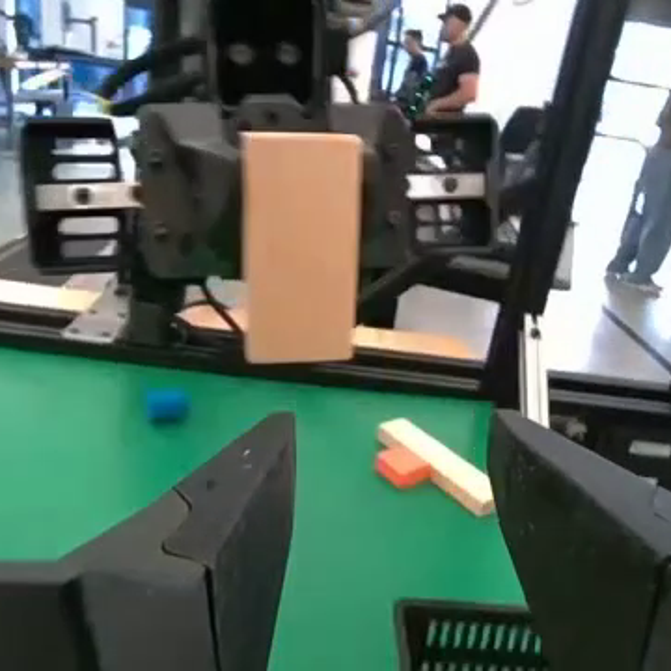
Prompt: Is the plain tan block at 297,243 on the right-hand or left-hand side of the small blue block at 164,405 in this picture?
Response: Right

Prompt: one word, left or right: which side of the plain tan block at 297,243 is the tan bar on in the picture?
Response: Right

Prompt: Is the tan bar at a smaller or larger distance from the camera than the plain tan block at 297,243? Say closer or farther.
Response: Farther

